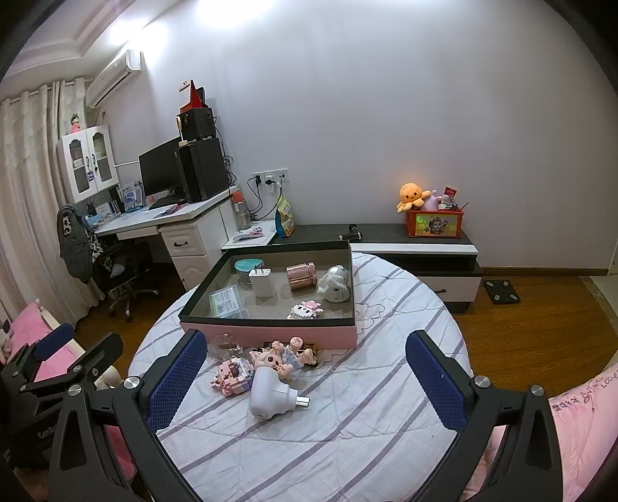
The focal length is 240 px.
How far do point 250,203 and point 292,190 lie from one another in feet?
1.05

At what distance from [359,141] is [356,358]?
129.3cm

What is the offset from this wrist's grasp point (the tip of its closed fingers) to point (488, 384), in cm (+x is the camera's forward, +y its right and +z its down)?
(-7.2, 6.3, 0.6)

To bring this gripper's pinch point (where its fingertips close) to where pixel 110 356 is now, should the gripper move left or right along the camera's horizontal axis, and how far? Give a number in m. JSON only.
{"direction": "left", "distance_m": 0.133}

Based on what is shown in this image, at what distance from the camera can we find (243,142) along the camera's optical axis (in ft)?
4.57

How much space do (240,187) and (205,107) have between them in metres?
0.62

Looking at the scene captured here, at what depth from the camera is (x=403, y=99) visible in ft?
3.40

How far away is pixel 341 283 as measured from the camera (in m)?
0.39

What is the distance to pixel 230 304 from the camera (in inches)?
15.47

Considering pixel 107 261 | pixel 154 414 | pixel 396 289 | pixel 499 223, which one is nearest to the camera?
pixel 154 414

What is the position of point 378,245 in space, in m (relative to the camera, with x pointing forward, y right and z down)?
(1.208, 0.388, -0.100)

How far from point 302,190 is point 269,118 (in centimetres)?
52.5

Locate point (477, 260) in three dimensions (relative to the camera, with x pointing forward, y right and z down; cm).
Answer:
(139.0, 124.6, -3.1)

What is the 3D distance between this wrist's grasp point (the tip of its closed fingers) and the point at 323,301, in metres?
0.30

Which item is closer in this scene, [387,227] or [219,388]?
[219,388]

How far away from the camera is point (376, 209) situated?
4.688 feet

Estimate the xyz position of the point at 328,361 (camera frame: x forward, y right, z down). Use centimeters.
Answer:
(31.1, 3.4, 13.4)

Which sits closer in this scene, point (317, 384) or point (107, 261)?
point (317, 384)

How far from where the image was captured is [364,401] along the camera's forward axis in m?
0.24

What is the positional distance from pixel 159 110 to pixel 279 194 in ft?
4.21

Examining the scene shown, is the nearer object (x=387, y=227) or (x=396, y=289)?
(x=396, y=289)

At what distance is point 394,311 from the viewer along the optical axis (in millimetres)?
370

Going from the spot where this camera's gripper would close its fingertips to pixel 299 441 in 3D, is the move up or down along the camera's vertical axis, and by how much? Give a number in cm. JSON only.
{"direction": "down", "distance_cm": 15.9}

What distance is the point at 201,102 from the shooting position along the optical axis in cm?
113.0

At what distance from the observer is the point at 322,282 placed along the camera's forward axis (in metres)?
0.41

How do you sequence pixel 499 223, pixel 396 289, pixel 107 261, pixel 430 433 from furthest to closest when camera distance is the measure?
1. pixel 107 261
2. pixel 499 223
3. pixel 396 289
4. pixel 430 433

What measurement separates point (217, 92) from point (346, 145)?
964 mm
